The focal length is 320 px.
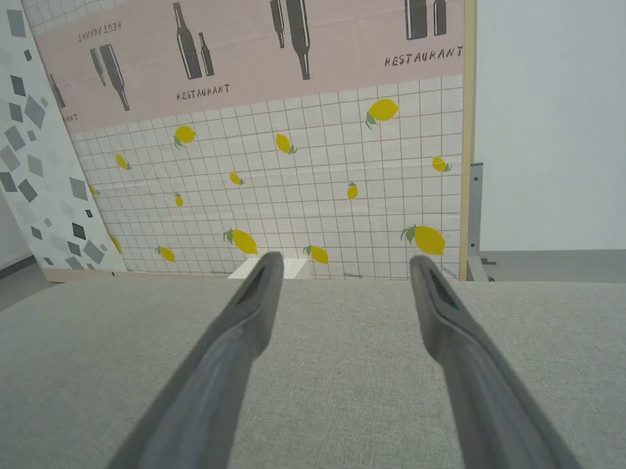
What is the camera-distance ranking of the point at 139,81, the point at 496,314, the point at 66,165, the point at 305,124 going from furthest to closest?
the point at 66,165
the point at 139,81
the point at 305,124
the point at 496,314

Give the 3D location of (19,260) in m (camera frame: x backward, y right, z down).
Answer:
(-1.789, -1.568, 0.138)

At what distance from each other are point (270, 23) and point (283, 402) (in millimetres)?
833

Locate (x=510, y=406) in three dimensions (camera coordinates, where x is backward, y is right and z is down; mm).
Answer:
(-58, 37, 33)

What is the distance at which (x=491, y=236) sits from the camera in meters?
0.99

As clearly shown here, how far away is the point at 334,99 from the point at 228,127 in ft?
1.04

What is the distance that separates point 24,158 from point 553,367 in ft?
5.41

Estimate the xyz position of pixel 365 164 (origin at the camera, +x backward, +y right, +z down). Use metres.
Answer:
(-0.844, 0.141, -0.185)

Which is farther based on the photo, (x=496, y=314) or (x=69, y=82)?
(x=69, y=82)

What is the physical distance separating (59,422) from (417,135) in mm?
796

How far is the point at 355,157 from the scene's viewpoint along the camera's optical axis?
2.773 feet

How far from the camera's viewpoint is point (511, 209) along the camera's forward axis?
938mm

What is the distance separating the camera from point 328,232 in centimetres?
96.2

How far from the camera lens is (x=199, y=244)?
114.0 cm

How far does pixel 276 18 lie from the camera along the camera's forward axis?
2.538 ft

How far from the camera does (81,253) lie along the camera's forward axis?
1359mm

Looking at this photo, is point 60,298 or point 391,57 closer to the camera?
point 60,298

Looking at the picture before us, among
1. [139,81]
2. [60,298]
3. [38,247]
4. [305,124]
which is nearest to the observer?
[60,298]

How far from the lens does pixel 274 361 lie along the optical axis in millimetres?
314

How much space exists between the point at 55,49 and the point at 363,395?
130.8cm

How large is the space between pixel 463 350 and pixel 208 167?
1.02 meters

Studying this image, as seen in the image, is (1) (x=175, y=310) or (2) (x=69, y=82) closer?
(1) (x=175, y=310)

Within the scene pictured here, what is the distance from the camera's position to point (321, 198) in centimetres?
92.5
